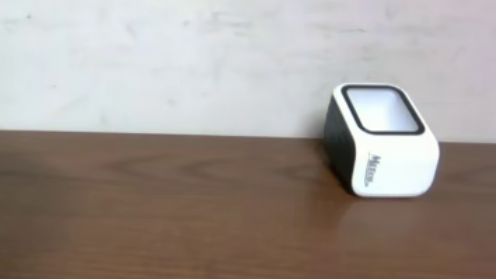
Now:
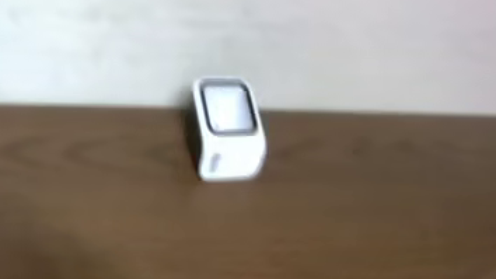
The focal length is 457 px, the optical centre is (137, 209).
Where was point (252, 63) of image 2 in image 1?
[402, 80]
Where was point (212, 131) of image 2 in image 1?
[365, 130]
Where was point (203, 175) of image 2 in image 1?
[357, 190]
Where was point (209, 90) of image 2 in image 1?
[354, 93]
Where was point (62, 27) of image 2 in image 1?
[181, 39]
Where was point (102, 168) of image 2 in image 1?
[226, 184]
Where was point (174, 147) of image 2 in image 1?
[313, 168]
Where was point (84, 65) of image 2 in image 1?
[203, 85]
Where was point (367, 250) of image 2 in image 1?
out of view
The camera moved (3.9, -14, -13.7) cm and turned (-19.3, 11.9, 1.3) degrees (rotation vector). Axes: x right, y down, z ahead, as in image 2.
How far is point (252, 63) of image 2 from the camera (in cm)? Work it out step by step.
Same point in image 1: (402, 80)
Lens distortion: small
Without the rotation = (402, 80) rotated by (19.3, -11.9, -1.3) degrees = (314, -93)
Disparity in y = -93 − 63 = -156 px
Pixels from centre = -93 − 209 = -302 px
Depth = (focal length × move down − pixels from centre × move ahead) / disparity = (457 × (-14) − (-302) × (-13.7)) / (-156) = (-6398 − 4137.4) / (-156) = -10535.4 / (-156) = 67.5 cm
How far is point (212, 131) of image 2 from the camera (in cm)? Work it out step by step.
Same point in image 1: (365, 130)
Lens distortion: small
Without the rotation = (365, 130) rotated by (19.3, -11.9, -1.3) degrees = (272, -36)
Disparity in y = -36 − 131 = -167 px
Pixels from centre = -36 − 209 = -245 px
Depth = (focal length × move down − pixels from centre × move ahead) / disparity = (457 × (-14) − (-245) × (-13.7)) / (-167) = (-6398 − 3356.5) / (-167) = -9754.5 / (-167) = 58.4 cm
